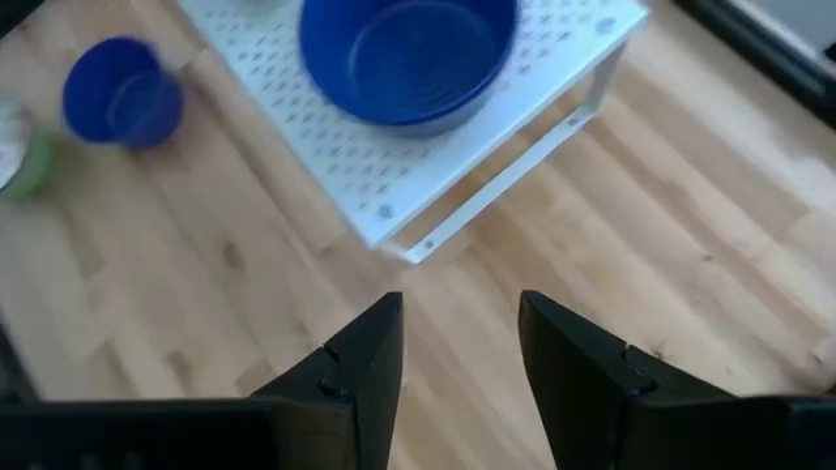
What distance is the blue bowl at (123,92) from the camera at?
47.8 centimetres, roughly.
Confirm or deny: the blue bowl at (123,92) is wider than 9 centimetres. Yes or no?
yes
